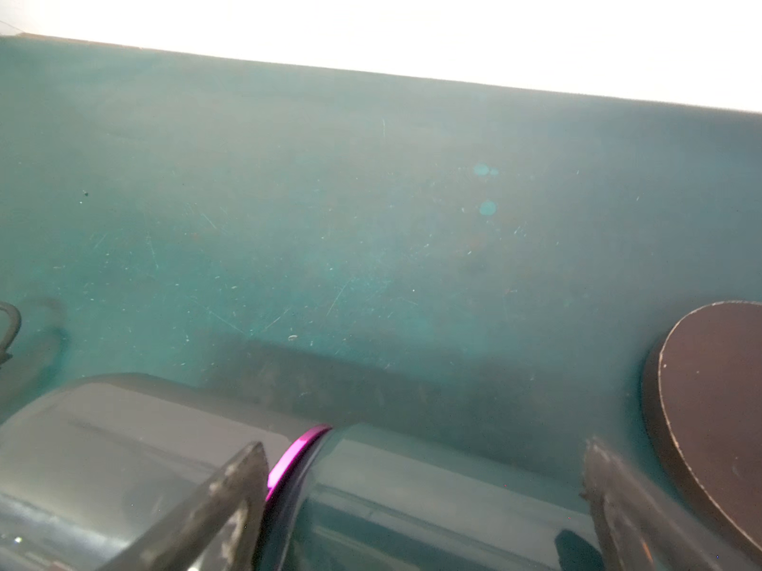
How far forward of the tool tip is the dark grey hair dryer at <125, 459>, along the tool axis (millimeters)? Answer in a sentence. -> In the pointing direction, the distance still to close between the jaws and the dark grey hair dryer at <125, 459> is 14 mm.
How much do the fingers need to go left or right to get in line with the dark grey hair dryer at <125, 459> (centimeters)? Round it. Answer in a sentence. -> The TCP must translate sideways to align with the dark grey hair dryer at <125, 459>, by 11 cm to the left.
